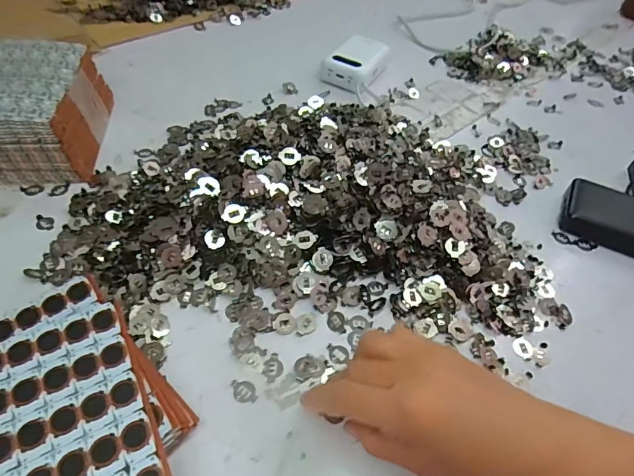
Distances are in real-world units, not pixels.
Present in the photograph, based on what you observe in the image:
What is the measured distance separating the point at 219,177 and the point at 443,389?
0.269 metres

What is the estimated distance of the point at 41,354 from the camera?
0.301 m

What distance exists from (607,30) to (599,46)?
2.87 inches

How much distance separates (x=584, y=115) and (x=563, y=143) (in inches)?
3.66

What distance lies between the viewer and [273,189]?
0.398 metres

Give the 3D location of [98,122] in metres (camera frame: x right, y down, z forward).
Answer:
(-0.254, -0.133, 0.506)

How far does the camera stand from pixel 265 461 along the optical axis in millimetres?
305

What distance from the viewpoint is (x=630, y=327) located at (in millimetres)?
386

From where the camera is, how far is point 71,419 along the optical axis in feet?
0.908

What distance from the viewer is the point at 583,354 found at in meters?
0.370

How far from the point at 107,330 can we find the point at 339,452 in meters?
0.189

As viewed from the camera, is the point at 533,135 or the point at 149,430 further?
the point at 533,135

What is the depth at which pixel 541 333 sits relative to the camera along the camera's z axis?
378mm

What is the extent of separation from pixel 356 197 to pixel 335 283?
0.081 meters

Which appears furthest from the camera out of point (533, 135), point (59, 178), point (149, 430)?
point (533, 135)

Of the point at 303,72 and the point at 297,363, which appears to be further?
the point at 303,72

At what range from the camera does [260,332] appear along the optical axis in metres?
0.363

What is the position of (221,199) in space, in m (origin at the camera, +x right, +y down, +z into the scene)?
(-0.087, -0.035, 0.393)

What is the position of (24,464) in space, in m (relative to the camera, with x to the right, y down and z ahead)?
(-0.173, 0.134, 0.257)

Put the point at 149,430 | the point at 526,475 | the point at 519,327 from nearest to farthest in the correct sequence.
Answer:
the point at 526,475 → the point at 149,430 → the point at 519,327

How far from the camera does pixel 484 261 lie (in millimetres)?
396

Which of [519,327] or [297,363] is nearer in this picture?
[297,363]

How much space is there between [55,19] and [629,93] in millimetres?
897
